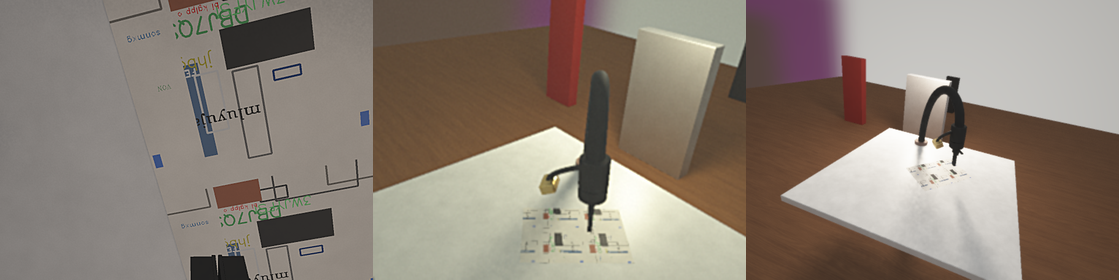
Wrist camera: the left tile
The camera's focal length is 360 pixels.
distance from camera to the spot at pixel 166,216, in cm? 23.9 cm.
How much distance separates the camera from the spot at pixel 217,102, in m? 0.208 m.
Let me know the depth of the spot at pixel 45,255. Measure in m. 0.254 m.
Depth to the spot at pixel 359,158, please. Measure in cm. 22.0 cm.
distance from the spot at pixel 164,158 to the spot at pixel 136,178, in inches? 0.9 in.
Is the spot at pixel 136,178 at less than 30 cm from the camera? Yes.
